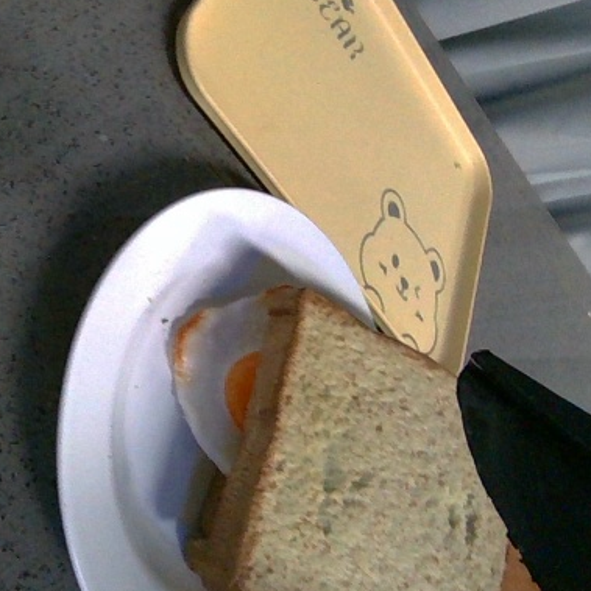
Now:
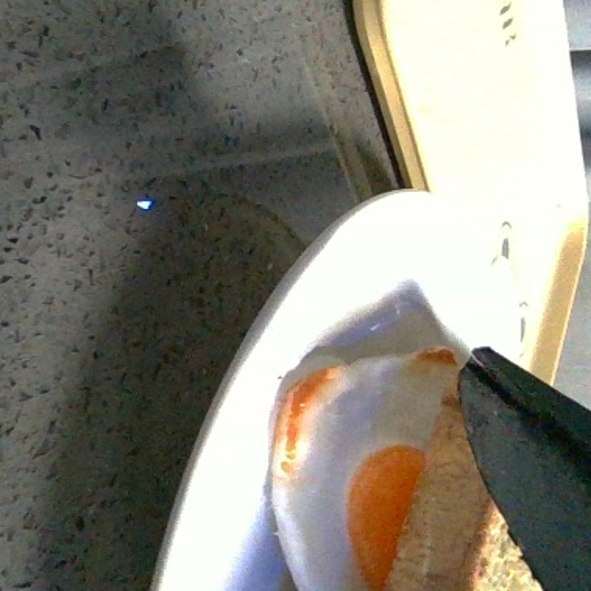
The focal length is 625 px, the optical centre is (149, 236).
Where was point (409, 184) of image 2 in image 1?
[269, 182]
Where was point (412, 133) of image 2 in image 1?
[255, 147]
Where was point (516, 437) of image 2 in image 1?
on the gripper
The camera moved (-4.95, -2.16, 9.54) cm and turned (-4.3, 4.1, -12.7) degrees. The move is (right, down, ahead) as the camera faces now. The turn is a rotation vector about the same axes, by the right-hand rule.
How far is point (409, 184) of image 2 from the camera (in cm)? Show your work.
Same point in image 1: (269, 182)
Lens distortion: small
With the camera's turn undone = (269, 182) rotated by (4.3, -4.1, 12.7) degrees = (238, 158)
Disparity in x = 238 - 409 = -171 px
Pixels from centre = 238 - 149 = 89 px
Depth = (focal length * move right - pixels from centre * move ahead) / disparity = (625 * (-4.95) - 89 * 9.54) / (-171) = (-3093.75 - 849.06) / (-171) = -3942.81 / (-171) = 23.1 cm
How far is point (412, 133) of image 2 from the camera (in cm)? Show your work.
Same point in image 1: (255, 147)
Lens distortion: small
With the camera's turn undone = (255, 147) rotated by (4.3, -4.1, 12.7) degrees = (233, 121)
Disparity in x = 233 - 412 = -179 px
Pixels from centre = 233 - 149 = 84 px
Depth = (focal length * move right - pixels from centre * move ahead) / disparity = (625 * (-4.95) - 84 * 9.54) / (-179) = (-3093.75 - 801.36) / (-179) = -3895.11 / (-179) = 21.8 cm
